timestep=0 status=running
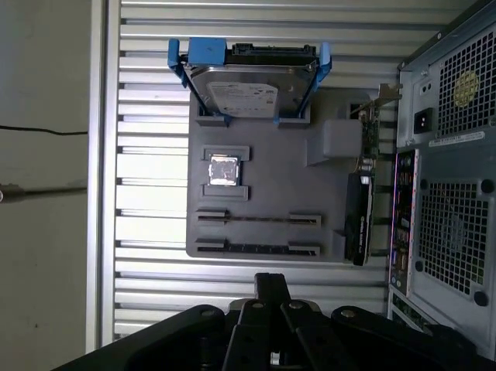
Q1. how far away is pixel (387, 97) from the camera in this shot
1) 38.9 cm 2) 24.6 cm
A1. 2

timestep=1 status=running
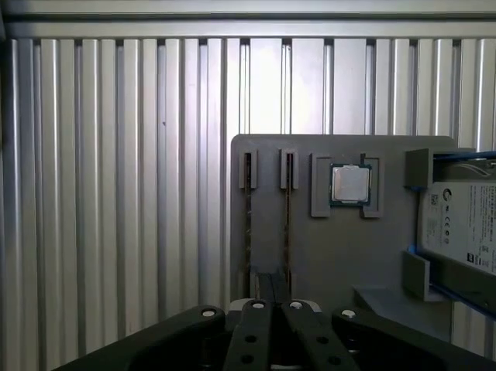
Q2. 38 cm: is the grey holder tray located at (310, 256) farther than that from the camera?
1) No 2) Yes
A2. 1

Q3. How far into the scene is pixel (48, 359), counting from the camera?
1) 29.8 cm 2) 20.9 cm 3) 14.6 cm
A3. 1

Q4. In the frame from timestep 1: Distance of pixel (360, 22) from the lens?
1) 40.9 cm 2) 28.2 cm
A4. 2

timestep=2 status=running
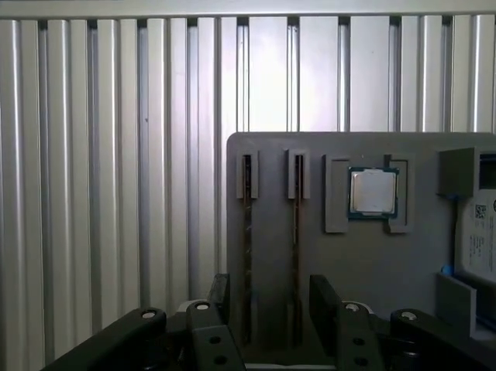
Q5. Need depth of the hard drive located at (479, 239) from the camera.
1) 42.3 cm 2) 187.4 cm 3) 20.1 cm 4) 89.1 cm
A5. 3

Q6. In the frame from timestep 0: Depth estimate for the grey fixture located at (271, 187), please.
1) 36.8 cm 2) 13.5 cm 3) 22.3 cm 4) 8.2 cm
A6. 1

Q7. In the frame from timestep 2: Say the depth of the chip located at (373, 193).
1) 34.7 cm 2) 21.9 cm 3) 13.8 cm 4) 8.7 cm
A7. 2

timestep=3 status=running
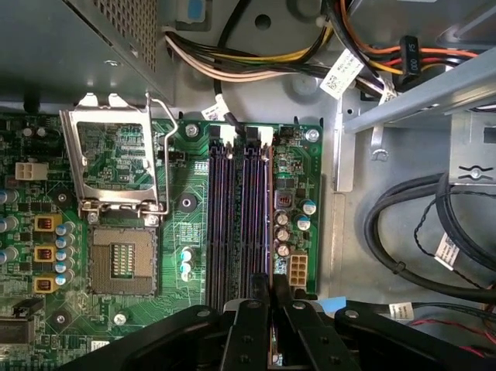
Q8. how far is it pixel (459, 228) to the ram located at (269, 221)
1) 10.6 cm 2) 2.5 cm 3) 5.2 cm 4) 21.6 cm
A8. 1

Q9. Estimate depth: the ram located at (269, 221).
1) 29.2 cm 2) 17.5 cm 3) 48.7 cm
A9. 2

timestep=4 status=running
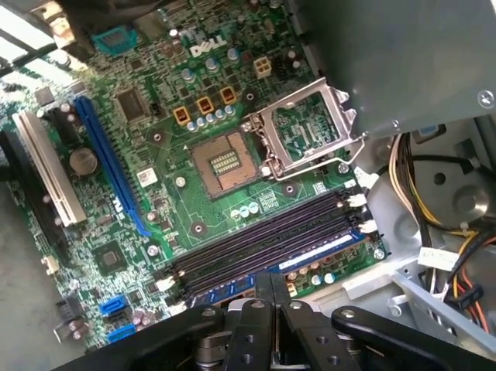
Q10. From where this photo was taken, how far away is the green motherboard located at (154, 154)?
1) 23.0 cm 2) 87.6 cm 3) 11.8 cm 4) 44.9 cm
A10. 1

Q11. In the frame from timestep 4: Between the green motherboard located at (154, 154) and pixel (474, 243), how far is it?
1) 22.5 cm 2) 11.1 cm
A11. 1

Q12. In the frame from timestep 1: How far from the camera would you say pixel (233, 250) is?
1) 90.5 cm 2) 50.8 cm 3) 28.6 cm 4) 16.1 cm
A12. 3

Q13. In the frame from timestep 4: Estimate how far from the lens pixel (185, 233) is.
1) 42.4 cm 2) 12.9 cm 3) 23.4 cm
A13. 3

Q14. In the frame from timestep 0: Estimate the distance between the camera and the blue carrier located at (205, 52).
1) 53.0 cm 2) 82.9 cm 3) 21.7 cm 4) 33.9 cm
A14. 3

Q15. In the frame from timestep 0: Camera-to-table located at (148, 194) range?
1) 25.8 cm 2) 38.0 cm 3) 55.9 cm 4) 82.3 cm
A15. 2

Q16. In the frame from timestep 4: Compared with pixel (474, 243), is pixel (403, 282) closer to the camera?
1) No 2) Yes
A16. 1

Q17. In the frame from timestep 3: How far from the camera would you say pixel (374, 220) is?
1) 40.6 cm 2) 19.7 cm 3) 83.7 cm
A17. 2

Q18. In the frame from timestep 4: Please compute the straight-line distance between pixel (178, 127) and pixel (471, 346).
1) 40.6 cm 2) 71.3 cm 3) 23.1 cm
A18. 3

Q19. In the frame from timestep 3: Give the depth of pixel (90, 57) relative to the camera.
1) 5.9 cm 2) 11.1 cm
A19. 2

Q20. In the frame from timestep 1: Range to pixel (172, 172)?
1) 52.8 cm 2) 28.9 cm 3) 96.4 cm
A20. 2

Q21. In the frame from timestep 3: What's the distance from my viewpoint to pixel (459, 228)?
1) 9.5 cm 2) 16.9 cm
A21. 2

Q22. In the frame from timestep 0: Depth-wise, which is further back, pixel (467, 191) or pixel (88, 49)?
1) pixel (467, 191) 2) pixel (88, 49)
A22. 2

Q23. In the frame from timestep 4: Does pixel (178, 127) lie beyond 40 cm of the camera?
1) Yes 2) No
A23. 2

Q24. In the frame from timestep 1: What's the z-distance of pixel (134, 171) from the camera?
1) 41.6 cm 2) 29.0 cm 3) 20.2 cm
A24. 2

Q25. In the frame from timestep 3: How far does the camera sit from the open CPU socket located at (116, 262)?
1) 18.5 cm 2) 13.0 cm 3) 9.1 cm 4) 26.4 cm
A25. 1

